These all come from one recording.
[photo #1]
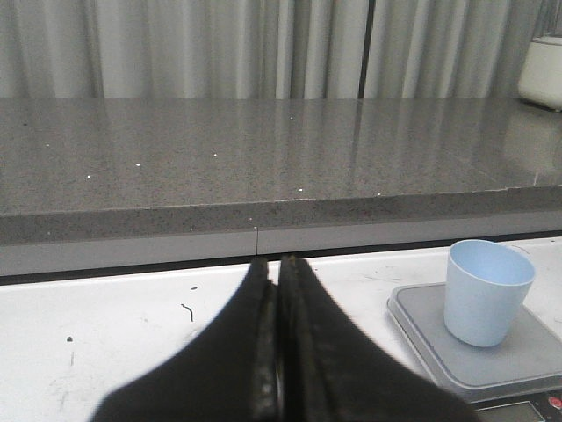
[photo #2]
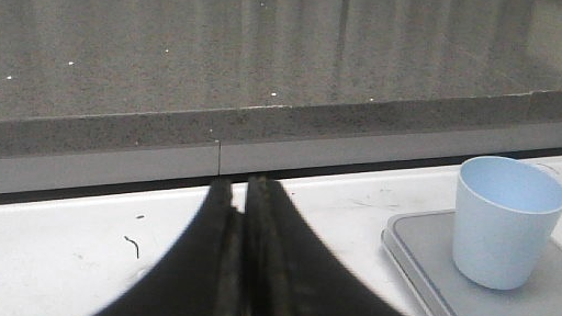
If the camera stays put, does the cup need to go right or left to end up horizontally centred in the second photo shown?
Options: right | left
left
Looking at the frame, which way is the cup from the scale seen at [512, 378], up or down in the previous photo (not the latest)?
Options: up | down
up
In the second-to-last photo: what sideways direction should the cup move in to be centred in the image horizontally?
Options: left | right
left
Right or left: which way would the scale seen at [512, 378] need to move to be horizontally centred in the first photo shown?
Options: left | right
left
